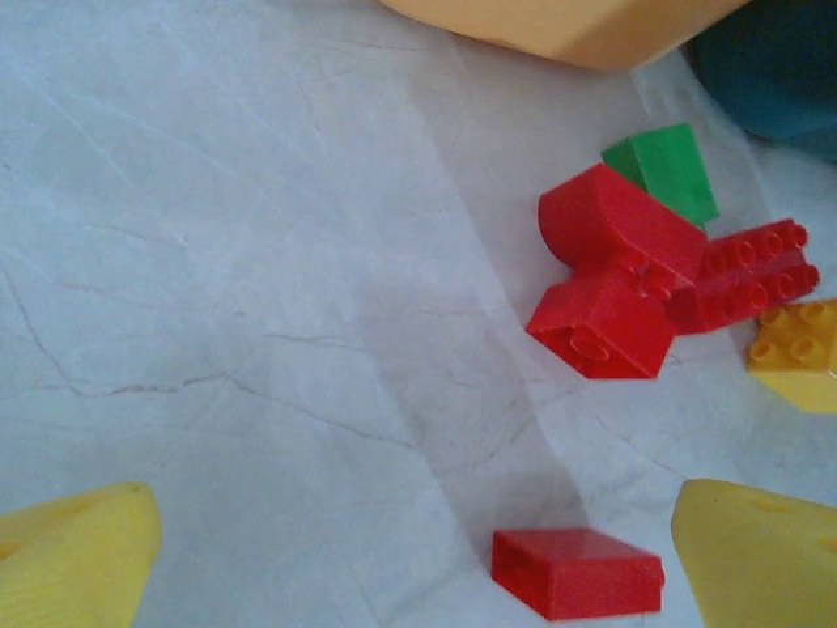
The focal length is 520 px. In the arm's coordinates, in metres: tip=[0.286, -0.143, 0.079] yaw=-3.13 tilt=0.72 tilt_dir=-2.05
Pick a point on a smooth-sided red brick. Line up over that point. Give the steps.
Smooth-sided red brick: at (574, 573)
Where the gripper would land: (334, 471)
Error right in the picture ≈ 0.059 m
Error up in the picture ≈ -0.028 m
Picture right, in the arm's axes = (cos(yaw), sin(yaw)) = (cos(-3.13), sin(-3.13)) = (-1.000, -0.012)
Picture up, in the arm's axes = (-sin(yaw), cos(yaw)) = (0.012, -1.000)
Move = error right × picture right + error up × picture up = 0.059 × (-1.000, -0.012) + (-0.028) × (0.012, -1.000) = (-0.059, 0.027) m
Goal = tip + move = (0.286, -0.143) + (-0.059, 0.027) = (0.227, -0.116) m
Length of the move = √((-0.059)² + 0.027²) = 0.065 m
Lined up already (within 0.02 m)? 0.065 ≥ 0.02, so no
